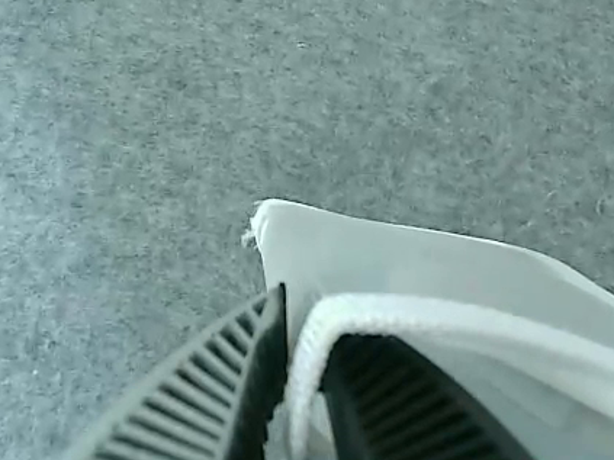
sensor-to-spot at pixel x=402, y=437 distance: 9 cm.
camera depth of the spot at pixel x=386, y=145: 31 cm.
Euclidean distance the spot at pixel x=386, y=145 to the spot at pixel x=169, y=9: 13 cm.
